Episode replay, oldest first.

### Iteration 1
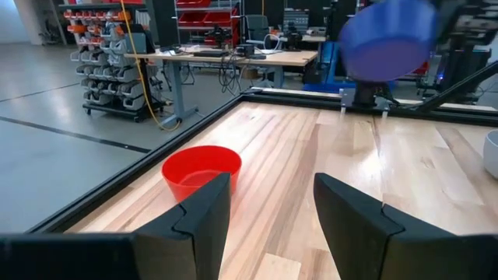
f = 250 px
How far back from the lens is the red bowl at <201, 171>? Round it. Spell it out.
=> forty-three centimetres
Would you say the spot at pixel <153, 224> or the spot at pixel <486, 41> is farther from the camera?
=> the spot at pixel <486, 41>
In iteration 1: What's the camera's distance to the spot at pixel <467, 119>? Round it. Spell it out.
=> sixty-four centimetres

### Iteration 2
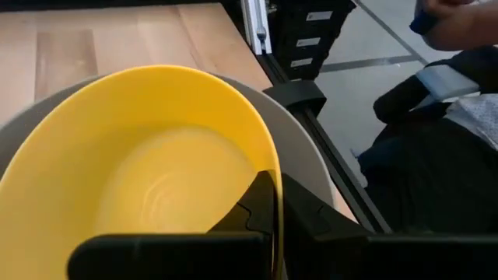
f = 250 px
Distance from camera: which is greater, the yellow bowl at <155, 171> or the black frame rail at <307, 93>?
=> the black frame rail
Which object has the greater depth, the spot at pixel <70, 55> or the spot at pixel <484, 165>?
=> the spot at pixel <484, 165>
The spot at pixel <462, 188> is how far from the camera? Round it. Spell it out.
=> forty centimetres
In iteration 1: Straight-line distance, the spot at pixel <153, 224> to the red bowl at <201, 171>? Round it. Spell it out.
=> thirty-eight centimetres
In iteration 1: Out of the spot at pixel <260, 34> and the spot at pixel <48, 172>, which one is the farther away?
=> the spot at pixel <260, 34>
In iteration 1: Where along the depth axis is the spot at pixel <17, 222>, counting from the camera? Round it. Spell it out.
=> one hundred sixty-two centimetres
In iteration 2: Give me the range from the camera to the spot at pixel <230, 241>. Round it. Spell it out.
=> four centimetres
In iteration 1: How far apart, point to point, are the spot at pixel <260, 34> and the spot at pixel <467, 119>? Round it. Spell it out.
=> three hundred twenty-nine centimetres
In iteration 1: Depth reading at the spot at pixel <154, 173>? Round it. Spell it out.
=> forty-five centimetres
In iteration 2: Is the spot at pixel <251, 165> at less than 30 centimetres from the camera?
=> yes
